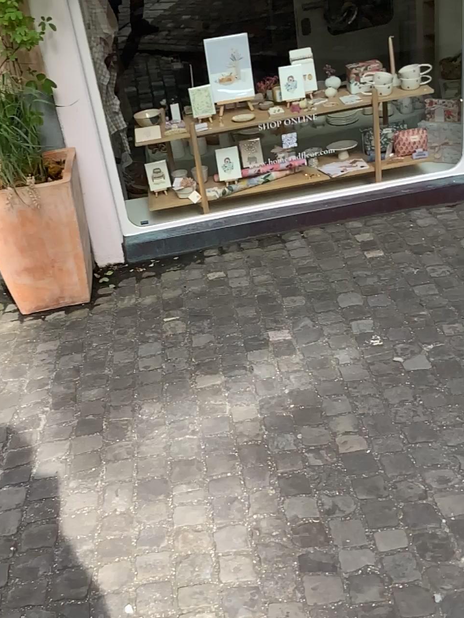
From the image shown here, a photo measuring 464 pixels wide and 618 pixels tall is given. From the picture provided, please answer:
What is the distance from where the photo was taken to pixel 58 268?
335cm

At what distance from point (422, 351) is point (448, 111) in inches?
84.0

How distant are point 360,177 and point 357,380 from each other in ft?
5.53

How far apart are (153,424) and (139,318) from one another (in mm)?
809

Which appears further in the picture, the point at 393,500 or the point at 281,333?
the point at 281,333

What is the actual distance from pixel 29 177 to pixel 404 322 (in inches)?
64.9

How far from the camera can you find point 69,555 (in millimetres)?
2061

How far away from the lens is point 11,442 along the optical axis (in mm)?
2590

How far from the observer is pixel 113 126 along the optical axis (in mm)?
4521

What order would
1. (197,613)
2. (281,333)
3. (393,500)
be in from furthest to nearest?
(281,333) → (393,500) → (197,613)

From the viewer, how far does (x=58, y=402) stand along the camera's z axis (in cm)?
278

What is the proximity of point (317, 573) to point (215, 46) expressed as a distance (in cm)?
286

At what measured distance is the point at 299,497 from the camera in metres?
2.19

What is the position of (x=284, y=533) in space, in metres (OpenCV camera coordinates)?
(0.14, 0.59, 2.06)

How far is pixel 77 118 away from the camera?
410cm

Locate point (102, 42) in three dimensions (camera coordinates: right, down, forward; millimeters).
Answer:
(-781, -1611, 4599)

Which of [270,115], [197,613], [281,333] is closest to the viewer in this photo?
[197,613]

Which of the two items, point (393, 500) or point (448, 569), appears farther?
point (393, 500)

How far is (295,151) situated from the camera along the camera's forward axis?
4.28 meters

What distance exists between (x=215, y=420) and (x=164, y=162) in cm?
203

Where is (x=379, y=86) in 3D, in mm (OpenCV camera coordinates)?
(747, -1132, 3924)

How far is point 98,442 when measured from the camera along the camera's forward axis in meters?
2.52

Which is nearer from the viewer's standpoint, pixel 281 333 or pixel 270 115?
pixel 281 333
